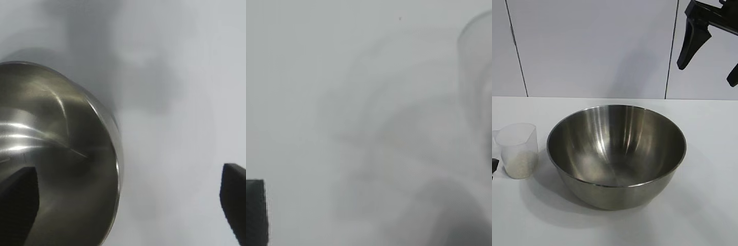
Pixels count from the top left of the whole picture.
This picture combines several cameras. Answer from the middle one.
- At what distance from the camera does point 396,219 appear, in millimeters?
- 169 millimeters
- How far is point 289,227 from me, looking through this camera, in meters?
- 0.177 meters
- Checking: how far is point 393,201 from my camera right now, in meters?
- 0.174 meters
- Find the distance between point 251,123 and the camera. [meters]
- 0.214 meters
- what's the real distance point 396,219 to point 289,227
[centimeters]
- 4.3 centimeters
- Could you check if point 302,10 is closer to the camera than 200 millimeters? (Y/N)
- N
